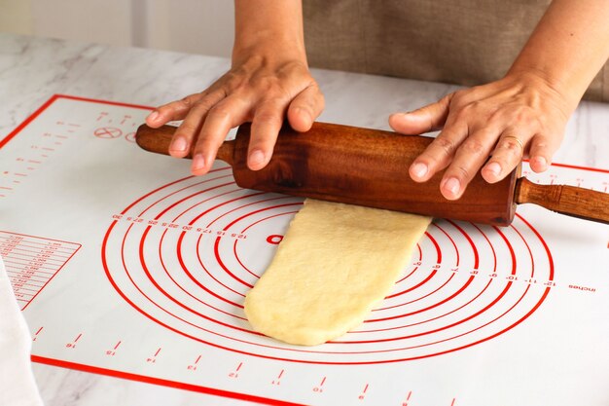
Hey, how wide's the rolling pin handle at <164, 140> (cm)?
=> 1.9 centimetres
Estimate the dough at <332, 270>'s real width, not how big it looks in the image.
A. 12.1 centimetres
B. 32.1 centimetres
C. 7.4 centimetres
D. 19.7 centimetres
=> C.
Between the rolling pin handle at <164, 140> and the dough at <332, 270>, how far is it?
A. 54.1 centimetres
B. 96.0 centimetres
C. 17.2 centimetres
D. 30.5 centimetres
=> C.
